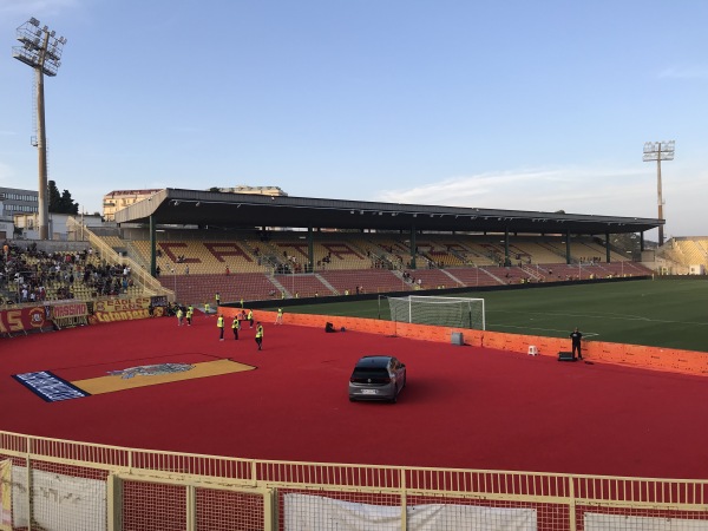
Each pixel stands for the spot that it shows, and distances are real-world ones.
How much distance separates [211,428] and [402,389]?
6841mm

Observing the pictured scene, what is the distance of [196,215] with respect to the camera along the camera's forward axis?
2199 inches

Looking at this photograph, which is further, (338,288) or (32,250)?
(338,288)

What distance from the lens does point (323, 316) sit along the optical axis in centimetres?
3603

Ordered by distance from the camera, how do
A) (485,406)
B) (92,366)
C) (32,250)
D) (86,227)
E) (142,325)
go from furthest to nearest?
1. (86,227)
2. (32,250)
3. (142,325)
4. (92,366)
5. (485,406)

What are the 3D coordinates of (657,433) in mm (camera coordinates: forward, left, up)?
(12969, -7356, -4071)

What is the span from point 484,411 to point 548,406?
6.55ft

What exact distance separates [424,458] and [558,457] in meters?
2.87

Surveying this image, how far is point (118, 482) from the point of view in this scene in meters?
7.09

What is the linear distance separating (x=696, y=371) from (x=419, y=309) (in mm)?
20235

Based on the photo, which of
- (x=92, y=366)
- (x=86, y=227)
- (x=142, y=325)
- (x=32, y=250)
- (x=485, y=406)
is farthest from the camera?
(x=86, y=227)

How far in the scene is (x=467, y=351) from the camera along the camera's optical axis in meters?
26.1

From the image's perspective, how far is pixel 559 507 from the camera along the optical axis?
7664 mm

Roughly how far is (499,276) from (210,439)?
66609 mm

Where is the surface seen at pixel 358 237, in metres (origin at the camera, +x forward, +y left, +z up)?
(77.00, -0.59, 3.99)

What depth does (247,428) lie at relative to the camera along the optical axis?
13664mm

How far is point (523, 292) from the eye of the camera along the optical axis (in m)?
63.5

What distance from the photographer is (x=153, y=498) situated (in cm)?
827

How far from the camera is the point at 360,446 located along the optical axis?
40.4 feet

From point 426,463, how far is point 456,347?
16574mm

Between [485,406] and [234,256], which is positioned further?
[234,256]

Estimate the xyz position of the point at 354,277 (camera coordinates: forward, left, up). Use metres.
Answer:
(64.25, -0.07, -1.49)

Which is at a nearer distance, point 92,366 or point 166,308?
point 92,366
